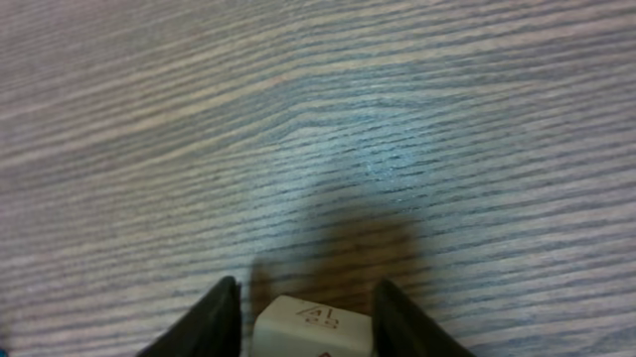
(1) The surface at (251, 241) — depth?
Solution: 11.5 cm
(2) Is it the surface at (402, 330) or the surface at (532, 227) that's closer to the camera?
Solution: The surface at (402, 330)
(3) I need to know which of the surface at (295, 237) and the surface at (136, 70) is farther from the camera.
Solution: The surface at (136, 70)
